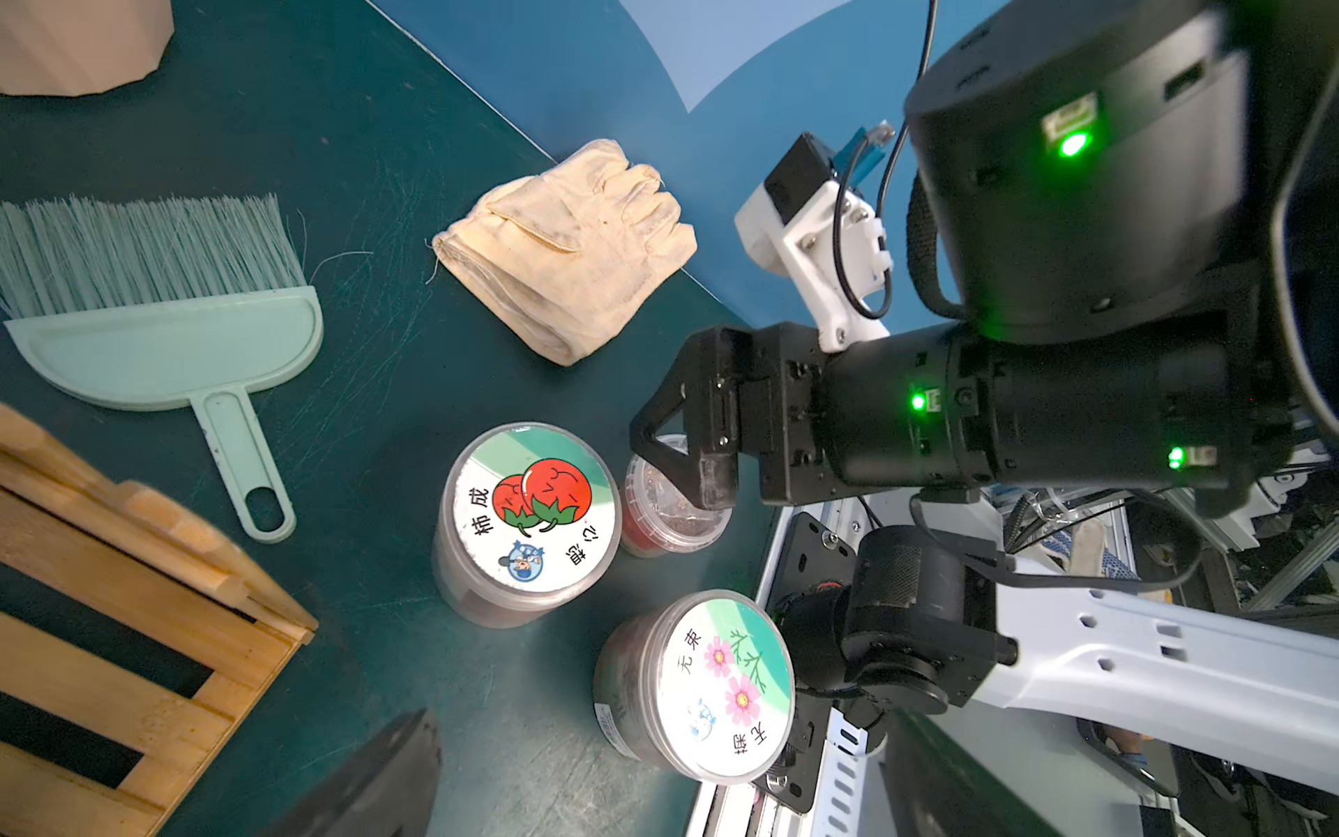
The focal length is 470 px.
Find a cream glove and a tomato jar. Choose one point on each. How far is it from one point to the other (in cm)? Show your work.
Cream glove: pixel (574, 239), depth: about 38.1 cm
Tomato jar: pixel (532, 513), depth: about 21.4 cm
Gap across the image: about 18.8 cm
Depth gap = 38.1 - 21.4 = 16.7 cm
Straight-line distance = sqrt(gap across the image^2 + depth gap^2) = sqrt(18.8^2 + 16.7^2) = 25.1 cm
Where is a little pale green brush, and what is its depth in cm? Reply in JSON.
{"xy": [160, 303], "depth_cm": 23.9}
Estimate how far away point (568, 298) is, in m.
0.362
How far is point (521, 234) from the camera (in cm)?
35.9
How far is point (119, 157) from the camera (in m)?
0.260
